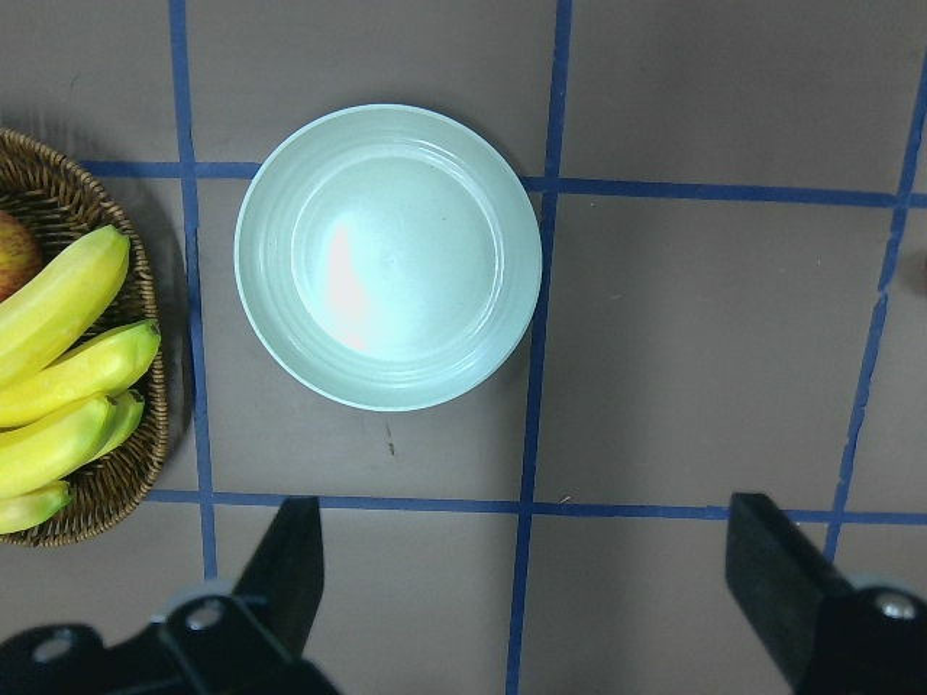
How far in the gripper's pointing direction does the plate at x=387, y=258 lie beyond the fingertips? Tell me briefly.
305 mm.
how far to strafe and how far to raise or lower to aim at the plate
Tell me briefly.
Just 77 mm left and 35 mm up.
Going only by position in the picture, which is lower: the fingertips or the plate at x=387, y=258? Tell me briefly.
The fingertips are lower in the picture.
